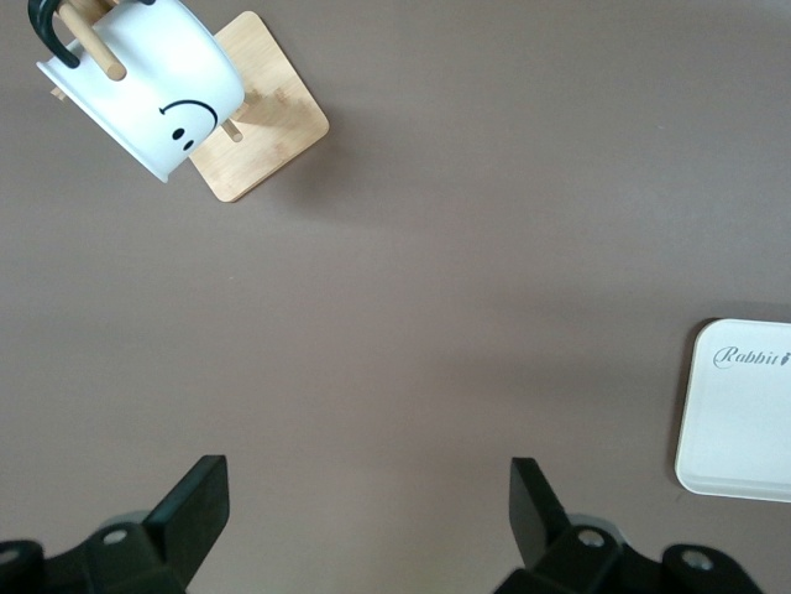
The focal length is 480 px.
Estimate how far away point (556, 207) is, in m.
0.56
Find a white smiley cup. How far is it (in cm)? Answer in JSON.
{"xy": [182, 87], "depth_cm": 29.2}
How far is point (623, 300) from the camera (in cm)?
56.8
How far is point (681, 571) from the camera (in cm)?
9.3
